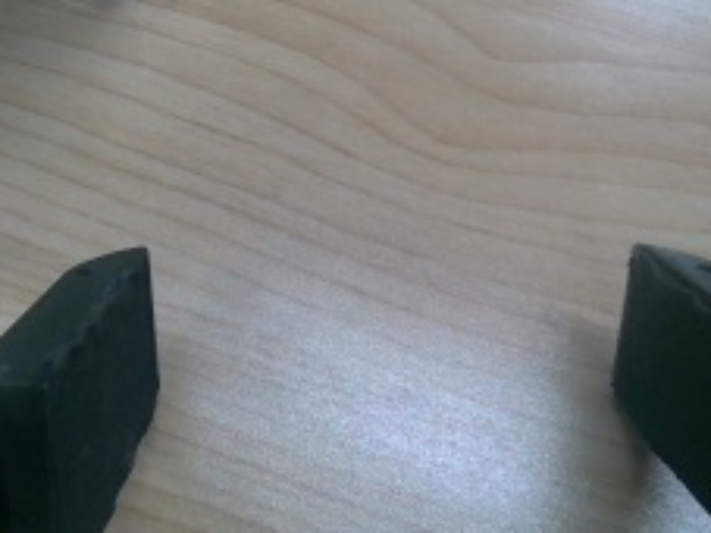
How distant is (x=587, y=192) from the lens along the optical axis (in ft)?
0.414

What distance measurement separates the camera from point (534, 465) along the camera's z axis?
0.105 metres

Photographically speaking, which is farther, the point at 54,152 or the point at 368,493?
the point at 54,152

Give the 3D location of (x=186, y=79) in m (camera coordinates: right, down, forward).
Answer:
(-0.035, -0.038, 0.136)

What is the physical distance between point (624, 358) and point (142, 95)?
100mm

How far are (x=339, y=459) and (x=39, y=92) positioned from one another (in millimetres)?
94

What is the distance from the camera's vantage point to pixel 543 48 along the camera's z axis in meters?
0.142

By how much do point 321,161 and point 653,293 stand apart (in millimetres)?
65

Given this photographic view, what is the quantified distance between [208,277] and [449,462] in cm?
5.0

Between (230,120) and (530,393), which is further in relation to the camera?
(230,120)

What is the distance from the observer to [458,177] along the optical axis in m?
0.127

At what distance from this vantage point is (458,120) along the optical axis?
5.24 inches

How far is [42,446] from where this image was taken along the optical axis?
0.203ft

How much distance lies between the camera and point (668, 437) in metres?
0.084

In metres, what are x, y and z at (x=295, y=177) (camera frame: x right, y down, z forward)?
(-0.011, -0.017, 0.126)

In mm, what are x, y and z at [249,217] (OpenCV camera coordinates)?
(-19, -9, 122)

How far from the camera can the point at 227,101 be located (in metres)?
0.134

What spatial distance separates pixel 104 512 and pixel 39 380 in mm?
22

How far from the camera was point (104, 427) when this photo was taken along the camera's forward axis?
7.4 cm

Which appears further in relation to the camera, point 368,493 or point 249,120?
point 249,120

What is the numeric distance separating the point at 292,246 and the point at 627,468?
64 millimetres
